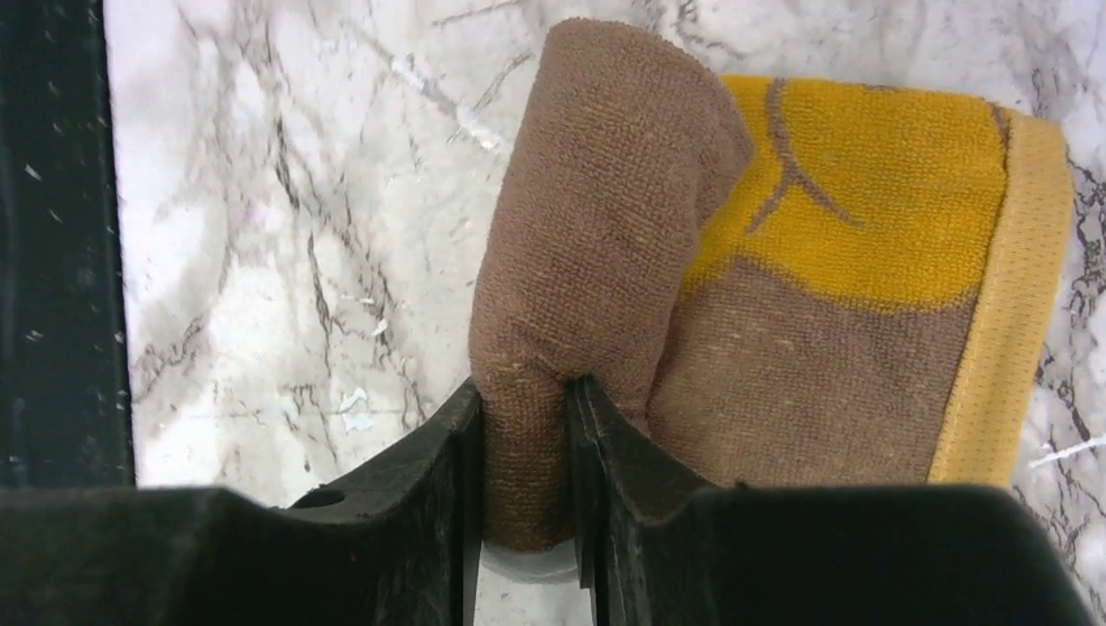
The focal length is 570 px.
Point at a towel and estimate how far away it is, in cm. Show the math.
Location: (774, 253)
Opposite edges: (482, 270), (1031, 383)
Apparent size = sqrt((1031 - 482)^2 + (383 - 270)^2) = 561 px
Physical size ≈ 14.6 cm
Distance from the camera = focal length * physical size / apparent size = 570 * 14.6 / 561 = 14.8 cm
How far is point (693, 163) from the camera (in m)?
0.136
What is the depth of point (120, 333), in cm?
20.3
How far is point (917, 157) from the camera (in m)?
0.149
